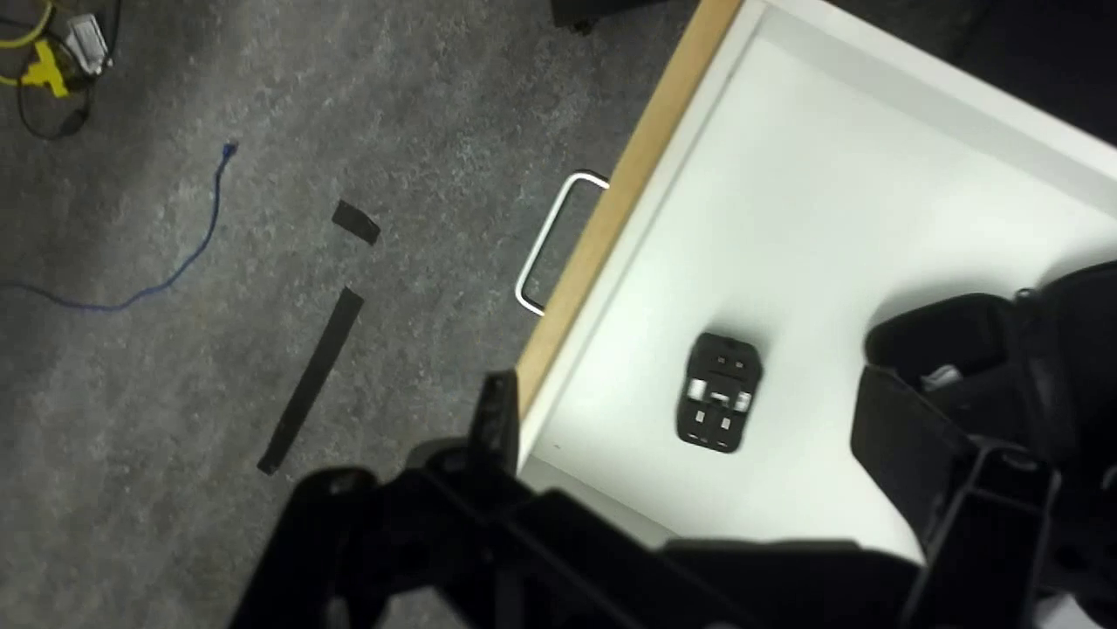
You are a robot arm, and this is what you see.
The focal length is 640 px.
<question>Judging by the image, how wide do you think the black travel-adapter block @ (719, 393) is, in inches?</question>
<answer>2.0 in.</answer>
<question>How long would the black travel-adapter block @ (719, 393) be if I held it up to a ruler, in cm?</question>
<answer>8.3 cm.</answer>
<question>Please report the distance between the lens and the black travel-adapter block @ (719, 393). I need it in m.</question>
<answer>0.464 m.</answer>
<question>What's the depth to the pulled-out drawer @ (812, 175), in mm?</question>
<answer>452 mm.</answer>
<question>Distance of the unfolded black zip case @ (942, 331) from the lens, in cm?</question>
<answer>44.7 cm.</answer>
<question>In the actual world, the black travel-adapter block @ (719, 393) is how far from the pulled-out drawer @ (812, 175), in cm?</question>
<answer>16.8 cm.</answer>
